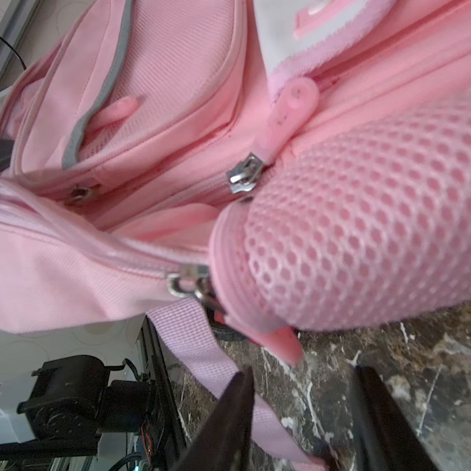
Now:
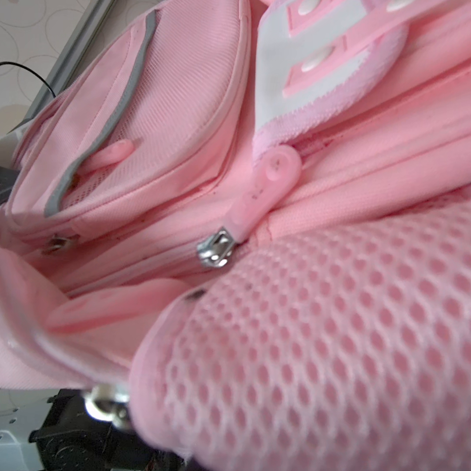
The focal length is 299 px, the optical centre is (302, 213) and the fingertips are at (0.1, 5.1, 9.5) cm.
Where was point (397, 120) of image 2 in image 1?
[398, 53]
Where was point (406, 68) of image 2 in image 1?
[406, 5]
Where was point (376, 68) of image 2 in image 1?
[382, 4]
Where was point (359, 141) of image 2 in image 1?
[365, 74]
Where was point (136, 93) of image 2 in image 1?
[128, 53]
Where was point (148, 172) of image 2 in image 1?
[165, 118]
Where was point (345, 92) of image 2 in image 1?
[354, 27]
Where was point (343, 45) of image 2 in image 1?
out of view
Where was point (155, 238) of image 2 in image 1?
[180, 177]
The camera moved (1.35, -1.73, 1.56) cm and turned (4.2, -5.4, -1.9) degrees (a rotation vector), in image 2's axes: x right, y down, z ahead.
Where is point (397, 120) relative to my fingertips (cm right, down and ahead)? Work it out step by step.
Match in image 1: (398, 53)
Lens distortion: small, but non-square pixels can throw off triangulation
Depth ≈ 8.7 cm
Right of the camera ≈ 2.7 cm
Down from the camera ≈ -2.5 cm
Offset = (right, down, depth) − fingertips = (2.7, -2.5, 8.7) − (0.1, 5.1, 9.5) = (2.6, -7.6, -0.8) cm
Between the fingers? no
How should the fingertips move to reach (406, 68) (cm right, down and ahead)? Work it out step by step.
Match in image 1: (406, 5)
Lens distortion: small, but non-square pixels can throw off triangulation
Depth ≈ 9.2 cm
Right of the camera ≈ 3.2 cm
Down from the camera ≈ -4.2 cm
Offset = (right, down, depth) − fingertips = (3.2, -4.2, 9.2) − (0.1, 5.1, 9.5) = (3.1, -9.3, -0.3) cm
Between the fingers? no
